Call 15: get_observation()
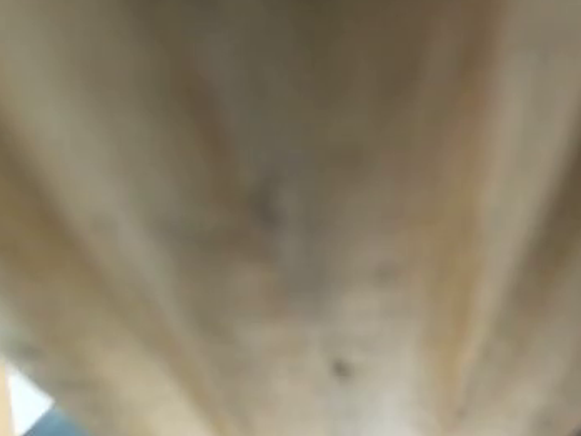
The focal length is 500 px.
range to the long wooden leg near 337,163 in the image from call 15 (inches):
1.7
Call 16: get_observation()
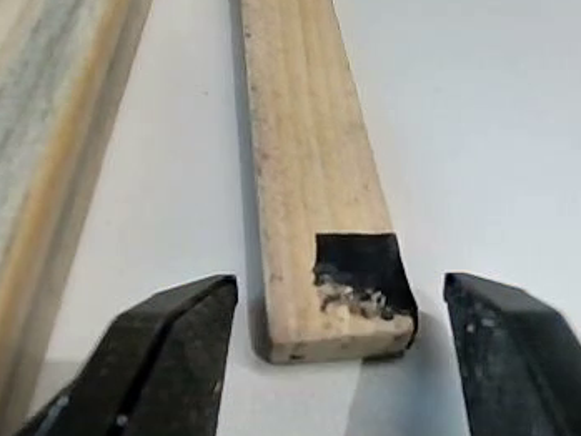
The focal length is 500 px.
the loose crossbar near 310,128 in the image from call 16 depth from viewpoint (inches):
4.9
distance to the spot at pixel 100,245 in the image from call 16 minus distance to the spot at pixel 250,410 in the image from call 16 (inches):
0.8
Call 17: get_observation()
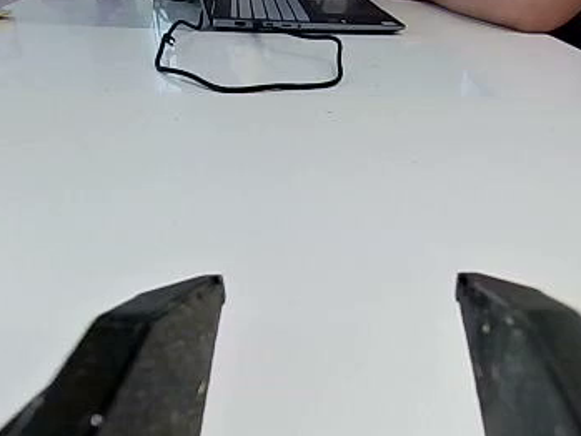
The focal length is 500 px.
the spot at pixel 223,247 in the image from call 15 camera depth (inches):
1.9
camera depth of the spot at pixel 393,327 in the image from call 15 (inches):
2.0
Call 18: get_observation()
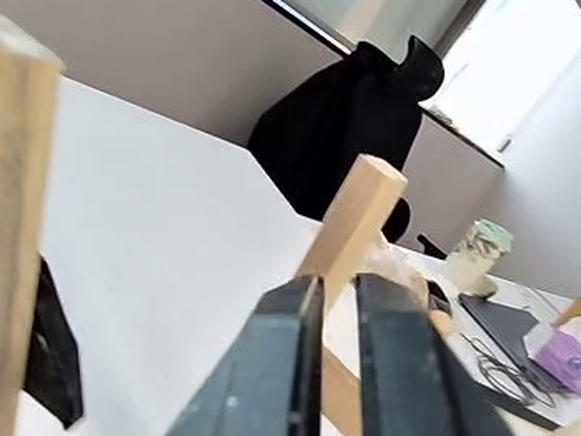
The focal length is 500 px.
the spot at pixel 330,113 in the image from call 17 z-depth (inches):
15.5
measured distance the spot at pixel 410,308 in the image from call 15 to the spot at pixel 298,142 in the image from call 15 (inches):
0.8
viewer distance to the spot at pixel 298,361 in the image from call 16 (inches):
3.8
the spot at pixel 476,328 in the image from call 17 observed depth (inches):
3.5
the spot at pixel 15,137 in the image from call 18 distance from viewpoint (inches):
4.4
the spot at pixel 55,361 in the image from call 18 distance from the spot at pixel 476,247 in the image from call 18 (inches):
34.7
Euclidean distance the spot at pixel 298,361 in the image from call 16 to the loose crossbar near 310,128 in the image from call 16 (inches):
2.3
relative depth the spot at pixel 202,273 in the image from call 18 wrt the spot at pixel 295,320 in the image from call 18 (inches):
17.8
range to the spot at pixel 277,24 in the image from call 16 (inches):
5.9
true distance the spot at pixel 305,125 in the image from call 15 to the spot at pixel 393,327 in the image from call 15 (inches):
0.9
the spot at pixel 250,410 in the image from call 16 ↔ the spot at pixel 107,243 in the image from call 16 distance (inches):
1.9
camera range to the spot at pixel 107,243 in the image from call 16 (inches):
4.6
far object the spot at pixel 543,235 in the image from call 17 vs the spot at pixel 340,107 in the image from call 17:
spot at pixel 340,107 in the image from call 17
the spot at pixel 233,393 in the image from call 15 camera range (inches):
2.2
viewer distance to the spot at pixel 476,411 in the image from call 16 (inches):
3.2
